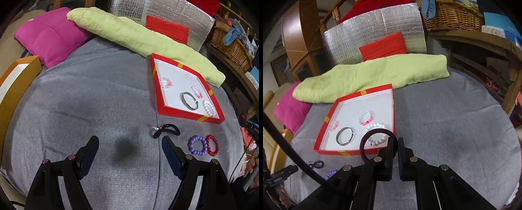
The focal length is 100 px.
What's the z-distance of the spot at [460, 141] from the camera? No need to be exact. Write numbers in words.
Seven inches.
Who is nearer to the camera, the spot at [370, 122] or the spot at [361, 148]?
The spot at [361, 148].
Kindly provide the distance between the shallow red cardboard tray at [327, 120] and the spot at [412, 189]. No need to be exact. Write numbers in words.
Fourteen inches.
